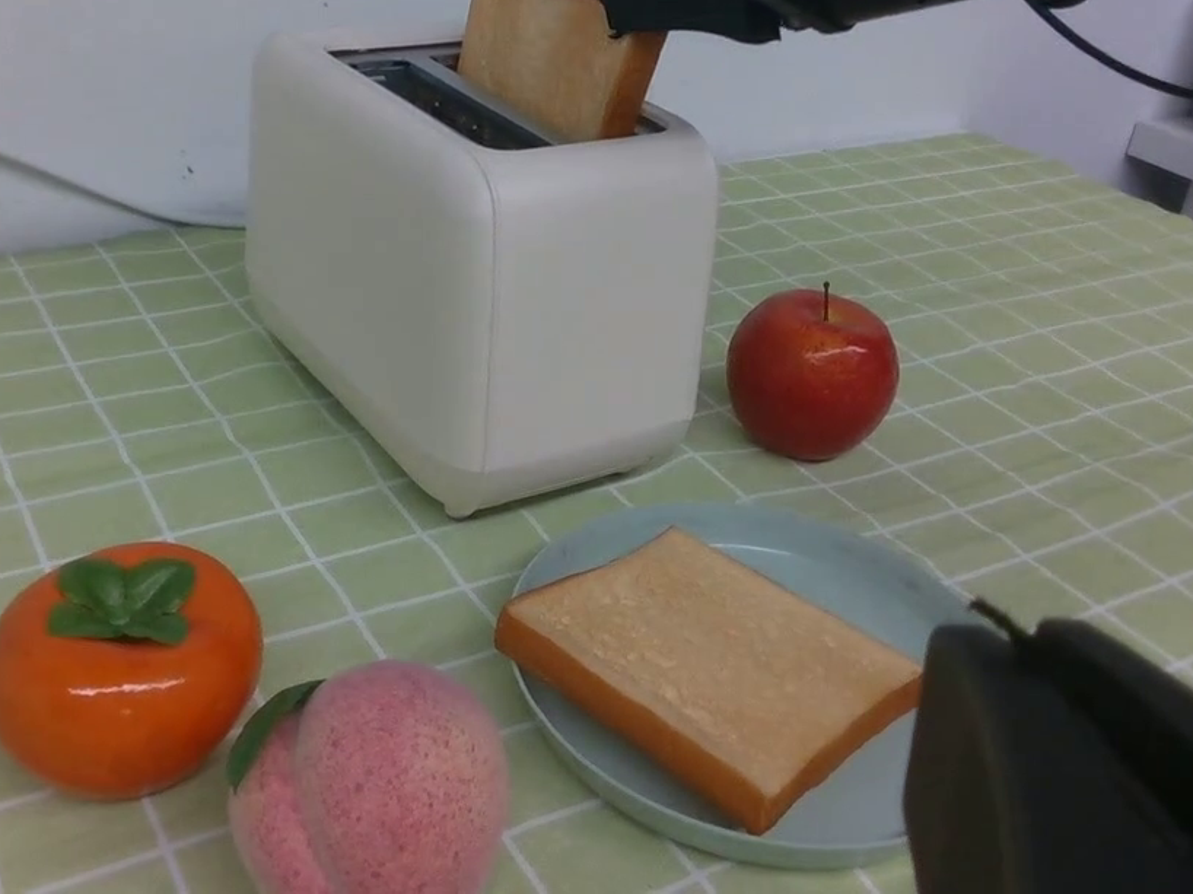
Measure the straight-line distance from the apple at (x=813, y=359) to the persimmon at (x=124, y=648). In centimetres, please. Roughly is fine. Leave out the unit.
34
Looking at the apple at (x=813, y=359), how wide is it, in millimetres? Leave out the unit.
79
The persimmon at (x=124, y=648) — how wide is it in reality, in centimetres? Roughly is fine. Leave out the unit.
9
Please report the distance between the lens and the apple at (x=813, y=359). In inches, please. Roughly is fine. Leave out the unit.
24
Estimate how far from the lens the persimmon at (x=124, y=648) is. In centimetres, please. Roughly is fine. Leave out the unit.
40
